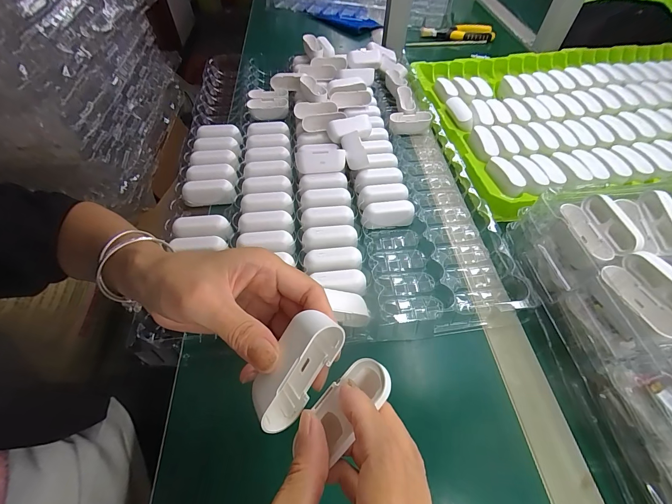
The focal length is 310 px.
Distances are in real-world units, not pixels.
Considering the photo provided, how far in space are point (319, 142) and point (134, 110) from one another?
0.71 m

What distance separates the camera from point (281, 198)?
0.38 meters

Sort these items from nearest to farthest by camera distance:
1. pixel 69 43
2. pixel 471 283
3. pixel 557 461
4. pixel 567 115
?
1. pixel 557 461
2. pixel 471 283
3. pixel 567 115
4. pixel 69 43

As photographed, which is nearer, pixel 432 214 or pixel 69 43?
pixel 432 214

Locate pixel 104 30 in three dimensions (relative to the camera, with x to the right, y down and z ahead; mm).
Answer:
(-540, -518, 720)

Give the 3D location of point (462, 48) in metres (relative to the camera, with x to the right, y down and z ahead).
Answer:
(0.293, -0.475, 0.719)

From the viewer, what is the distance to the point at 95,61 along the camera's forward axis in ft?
2.30

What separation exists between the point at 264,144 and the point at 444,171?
0.864ft

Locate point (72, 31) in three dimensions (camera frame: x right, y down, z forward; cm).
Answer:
(-54.0, -45.2, 63.4)

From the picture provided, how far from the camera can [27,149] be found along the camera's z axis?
658 millimetres

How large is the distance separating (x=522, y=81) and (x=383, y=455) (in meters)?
0.64

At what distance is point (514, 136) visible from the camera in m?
0.45

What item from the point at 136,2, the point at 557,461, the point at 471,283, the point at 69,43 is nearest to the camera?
the point at 557,461

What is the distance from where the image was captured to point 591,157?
42.3 cm

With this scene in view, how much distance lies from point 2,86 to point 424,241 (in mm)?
782

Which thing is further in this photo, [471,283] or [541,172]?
[541,172]

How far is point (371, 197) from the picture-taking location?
38.5 centimetres

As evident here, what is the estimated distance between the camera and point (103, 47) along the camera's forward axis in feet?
2.38

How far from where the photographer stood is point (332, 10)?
0.79 meters

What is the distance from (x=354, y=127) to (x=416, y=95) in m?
0.20

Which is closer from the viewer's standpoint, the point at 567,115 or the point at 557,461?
the point at 557,461

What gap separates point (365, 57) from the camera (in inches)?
22.83

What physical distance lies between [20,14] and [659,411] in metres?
0.99
